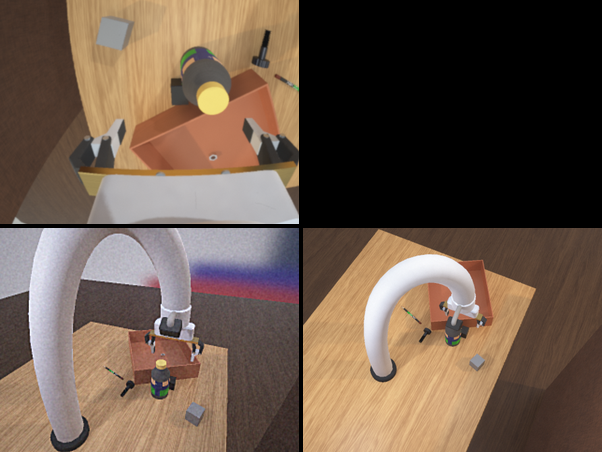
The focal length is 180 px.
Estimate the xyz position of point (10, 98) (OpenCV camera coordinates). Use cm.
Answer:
(-41.9, -4.3, 44.2)

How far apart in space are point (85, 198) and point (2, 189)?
218.8 centimetres

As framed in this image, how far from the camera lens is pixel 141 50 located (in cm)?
26.9

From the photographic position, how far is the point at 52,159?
74.82 inches

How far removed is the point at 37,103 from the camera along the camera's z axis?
1.888 ft

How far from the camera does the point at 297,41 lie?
0.218m

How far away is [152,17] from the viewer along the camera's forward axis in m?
0.241

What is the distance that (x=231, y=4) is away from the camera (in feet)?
0.700

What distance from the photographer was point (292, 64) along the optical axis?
241mm

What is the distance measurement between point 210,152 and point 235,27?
24.5 centimetres

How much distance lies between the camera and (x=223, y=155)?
14.10 inches

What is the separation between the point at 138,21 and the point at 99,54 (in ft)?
0.268

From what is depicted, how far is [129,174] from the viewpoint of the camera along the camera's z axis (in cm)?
9.3

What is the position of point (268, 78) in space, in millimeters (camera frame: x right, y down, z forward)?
(201, -59, 262)

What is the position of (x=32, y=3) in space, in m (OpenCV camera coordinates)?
(-0.412, -0.366, 0.465)
